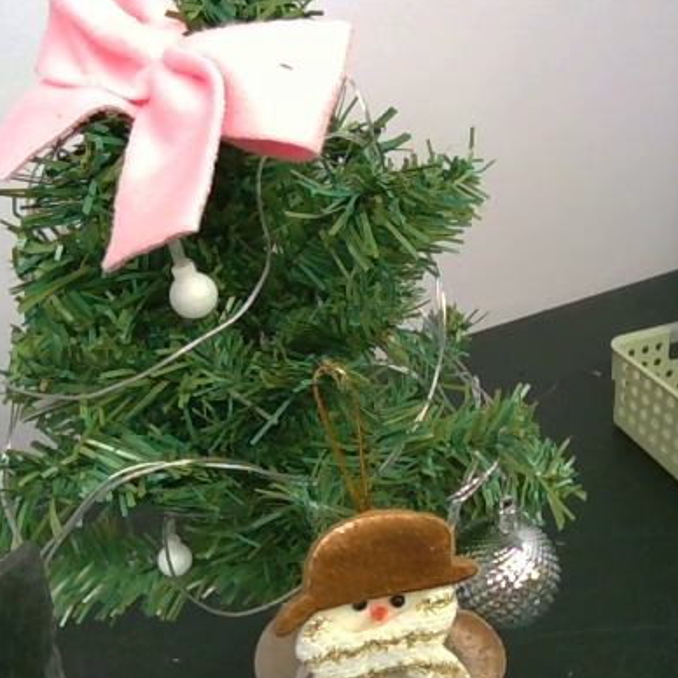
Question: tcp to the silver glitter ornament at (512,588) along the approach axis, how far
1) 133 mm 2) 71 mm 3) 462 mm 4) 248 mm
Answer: 1) 133 mm

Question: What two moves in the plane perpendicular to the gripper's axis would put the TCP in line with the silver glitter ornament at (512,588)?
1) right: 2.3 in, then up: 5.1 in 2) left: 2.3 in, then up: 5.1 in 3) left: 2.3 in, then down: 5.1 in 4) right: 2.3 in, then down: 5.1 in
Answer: 4) right: 2.3 in, then down: 5.1 in

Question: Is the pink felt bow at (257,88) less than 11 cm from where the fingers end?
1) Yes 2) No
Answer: 2) No

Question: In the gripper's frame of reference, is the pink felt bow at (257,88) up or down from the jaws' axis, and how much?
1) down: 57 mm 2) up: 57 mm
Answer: 2) up: 57 mm

